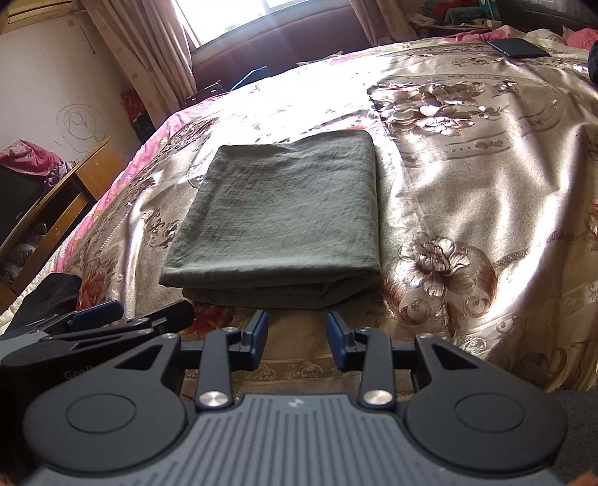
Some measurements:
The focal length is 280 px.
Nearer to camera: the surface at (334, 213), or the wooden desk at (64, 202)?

the surface at (334, 213)

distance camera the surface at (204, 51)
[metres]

1.783 metres

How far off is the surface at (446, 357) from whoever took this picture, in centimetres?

7.1 centimetres

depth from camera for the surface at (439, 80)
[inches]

16.2 inches

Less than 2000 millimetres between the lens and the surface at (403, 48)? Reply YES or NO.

YES

